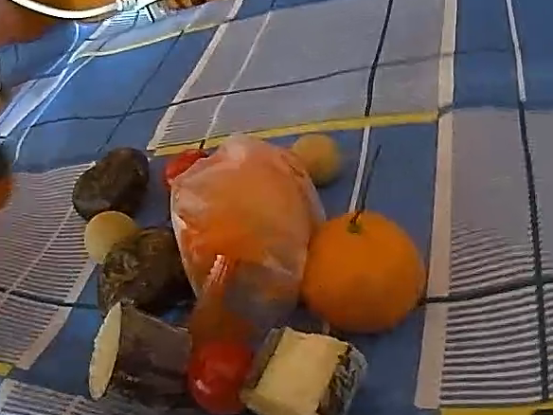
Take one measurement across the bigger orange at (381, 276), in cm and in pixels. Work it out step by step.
Actual size ≈ 4.0 cm
Endpoints: (306, 260), (423, 286)
Size in pixels = √((423 − 306)² + (286 − 260)²) = 120 px
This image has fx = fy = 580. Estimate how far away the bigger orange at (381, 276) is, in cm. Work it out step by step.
Distance = focal length × actual size / size in pixels = 580 × 4.0 / 120 = 19.3 cm
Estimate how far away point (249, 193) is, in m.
0.187
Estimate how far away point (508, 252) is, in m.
0.208
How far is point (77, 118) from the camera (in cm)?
37.4
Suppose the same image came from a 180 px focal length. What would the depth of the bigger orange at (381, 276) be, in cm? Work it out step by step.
Distance = focal length × actual size / size in pixels = 180 × 4.0 / 120 = 6.0 cm
